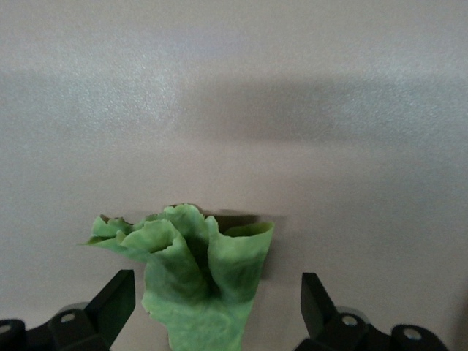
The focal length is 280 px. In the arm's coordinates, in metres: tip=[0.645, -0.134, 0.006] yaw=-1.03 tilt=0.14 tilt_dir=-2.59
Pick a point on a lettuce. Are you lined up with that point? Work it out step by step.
Lettuce: at (198, 277)
Where the gripper would land: (218, 285)
Gap right in the image ≈ -0.010 m
Gap up in the image ≈ 0.011 m
Image right, in the arm's axes = (cos(yaw), sin(yaw)) = (cos(-1.03), sin(-1.03)) = (0.515, -0.857)
Image up, in the arm's axes = (-sin(yaw), cos(yaw)) = (0.857, 0.515)
Move = gap right * image right + gap up * image up = -0.010 * (0.515, -0.857) + 0.011 * (0.857, 0.515) = (0.004, 0.014) m
New position = tip + move = (0.645, -0.134) + (0.004, 0.014) = (0.649, -0.120) m
Distance to move = sqrt(0.004^2 + 0.014^2) = 0.015 m
Lined up (within 0.02 m)? 0.015 < 0.02, so yes
